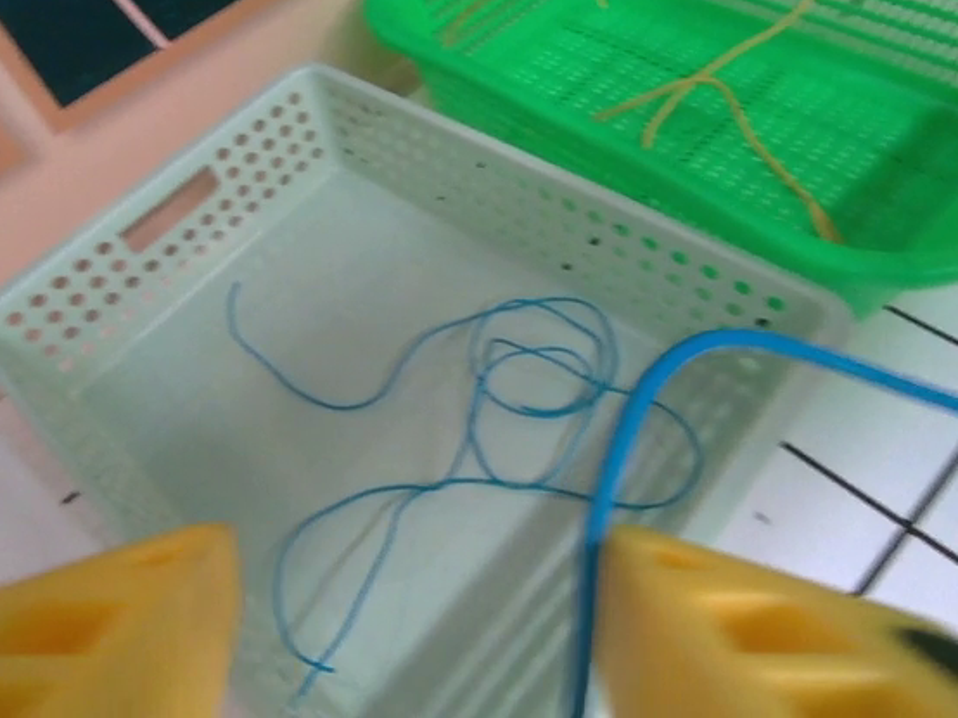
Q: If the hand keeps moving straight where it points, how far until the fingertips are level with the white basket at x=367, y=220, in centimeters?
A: 35.6 centimeters
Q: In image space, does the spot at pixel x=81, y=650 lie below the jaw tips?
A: yes
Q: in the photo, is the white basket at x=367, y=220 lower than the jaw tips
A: no
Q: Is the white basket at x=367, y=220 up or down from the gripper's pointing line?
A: down
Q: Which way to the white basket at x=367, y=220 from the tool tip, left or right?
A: left
